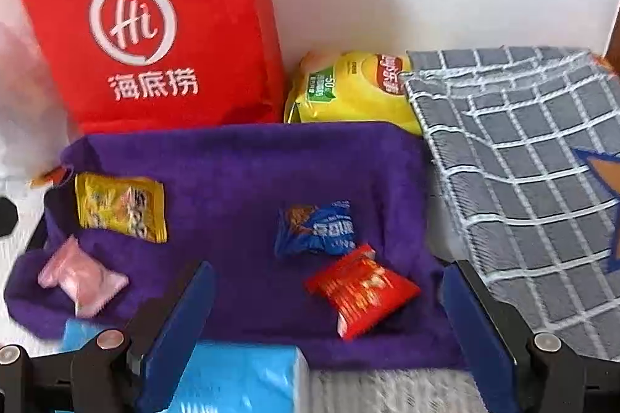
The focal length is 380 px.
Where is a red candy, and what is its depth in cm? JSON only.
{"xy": [364, 289], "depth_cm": 22.7}
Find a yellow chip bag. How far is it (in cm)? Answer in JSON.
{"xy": [353, 86], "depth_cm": 37.1}
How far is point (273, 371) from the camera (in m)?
0.171
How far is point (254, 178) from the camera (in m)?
0.341
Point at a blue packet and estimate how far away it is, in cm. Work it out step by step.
Location: (309, 228)
Edges: (277, 235), (353, 226)
Span in pixels = √((353 - 277)² + (235 - 226)²) = 77 px
Actual span ≈ 5.8 cm
Depth = focal length × actual span / span in pixels = 380 × 5.8 / 77 = 28.6 cm
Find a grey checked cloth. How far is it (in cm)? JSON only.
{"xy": [504, 116], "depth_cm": 34.1}
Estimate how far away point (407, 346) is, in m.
0.201
